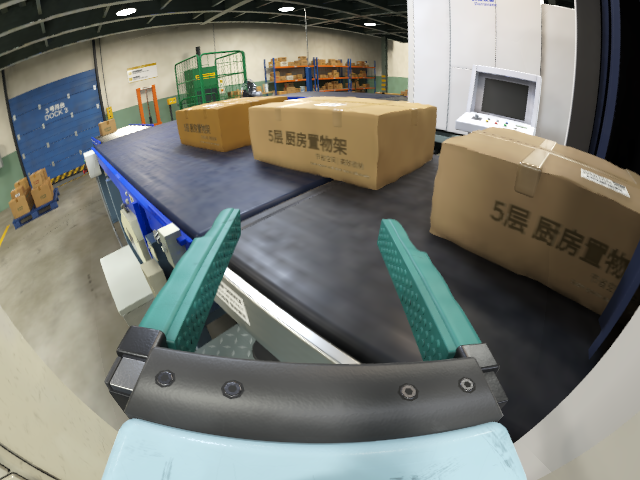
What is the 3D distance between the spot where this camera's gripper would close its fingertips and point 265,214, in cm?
54.0

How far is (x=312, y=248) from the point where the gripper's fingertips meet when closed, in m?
0.391

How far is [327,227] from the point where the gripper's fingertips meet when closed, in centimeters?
45.7

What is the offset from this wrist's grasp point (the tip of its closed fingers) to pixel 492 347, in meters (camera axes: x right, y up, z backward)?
(0.240, -0.154, -0.163)

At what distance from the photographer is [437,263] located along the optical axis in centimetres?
49.8

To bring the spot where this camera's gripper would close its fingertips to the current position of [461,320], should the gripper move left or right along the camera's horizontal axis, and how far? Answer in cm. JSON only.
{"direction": "right", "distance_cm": 5.5}

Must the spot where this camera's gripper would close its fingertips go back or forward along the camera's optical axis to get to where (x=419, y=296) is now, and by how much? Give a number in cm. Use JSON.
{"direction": "back", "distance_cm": 6.2}

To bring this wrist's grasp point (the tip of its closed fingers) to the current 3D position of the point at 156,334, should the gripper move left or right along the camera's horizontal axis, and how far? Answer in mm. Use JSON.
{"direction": "left", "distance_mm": 40}

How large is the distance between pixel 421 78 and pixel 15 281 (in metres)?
4.750

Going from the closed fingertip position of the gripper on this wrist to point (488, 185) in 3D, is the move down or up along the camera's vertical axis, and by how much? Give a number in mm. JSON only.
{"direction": "up", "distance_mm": 86}

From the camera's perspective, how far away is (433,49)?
2410 mm

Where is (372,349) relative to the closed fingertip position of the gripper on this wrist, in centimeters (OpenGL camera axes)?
(7.3, -14.9, -18.7)

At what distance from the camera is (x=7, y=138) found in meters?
3.496

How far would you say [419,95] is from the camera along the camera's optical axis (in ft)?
9.125

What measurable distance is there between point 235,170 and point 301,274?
662mm

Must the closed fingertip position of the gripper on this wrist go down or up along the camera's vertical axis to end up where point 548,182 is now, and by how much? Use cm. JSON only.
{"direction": "up", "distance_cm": 8.2}

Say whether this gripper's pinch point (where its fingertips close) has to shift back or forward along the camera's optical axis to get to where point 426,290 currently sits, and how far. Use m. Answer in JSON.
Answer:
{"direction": "back", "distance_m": 0.061}

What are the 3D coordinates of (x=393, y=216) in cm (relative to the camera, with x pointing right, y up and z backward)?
(16.9, 5.4, -65.5)

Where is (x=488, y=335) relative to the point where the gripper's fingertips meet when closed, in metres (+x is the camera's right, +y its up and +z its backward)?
(0.243, -0.142, -0.181)

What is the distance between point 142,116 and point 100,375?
6.877 meters
